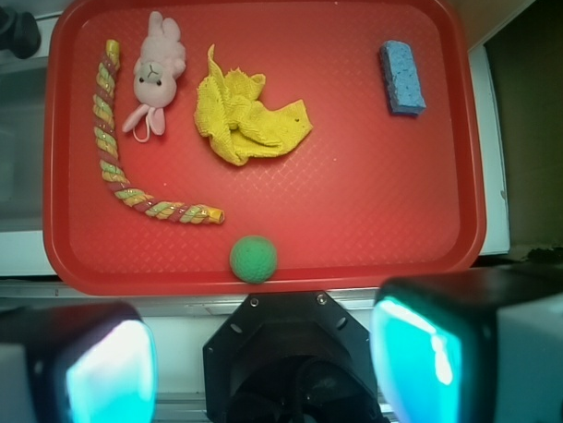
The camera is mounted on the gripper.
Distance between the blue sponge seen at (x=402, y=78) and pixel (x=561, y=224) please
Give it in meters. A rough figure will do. approx 0.20 meters
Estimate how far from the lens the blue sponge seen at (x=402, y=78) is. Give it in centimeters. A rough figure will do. Estimated at 29 centimeters.
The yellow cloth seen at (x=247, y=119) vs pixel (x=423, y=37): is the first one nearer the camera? Yes.
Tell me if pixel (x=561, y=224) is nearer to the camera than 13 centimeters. No.
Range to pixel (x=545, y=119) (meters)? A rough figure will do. The depth is 0.27 meters.
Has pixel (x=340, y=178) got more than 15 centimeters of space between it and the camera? Yes.
